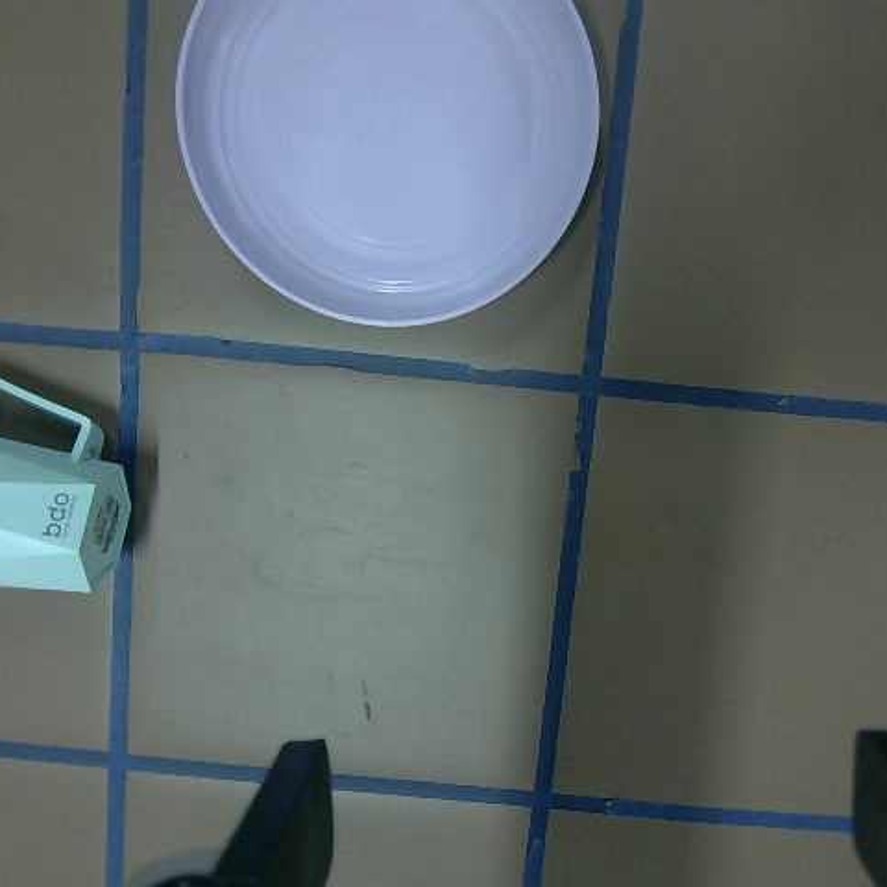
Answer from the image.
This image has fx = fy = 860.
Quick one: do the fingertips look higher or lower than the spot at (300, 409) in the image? lower
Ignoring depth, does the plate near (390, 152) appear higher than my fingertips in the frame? yes
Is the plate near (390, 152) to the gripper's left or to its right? left
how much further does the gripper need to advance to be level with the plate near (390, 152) 0.289 m
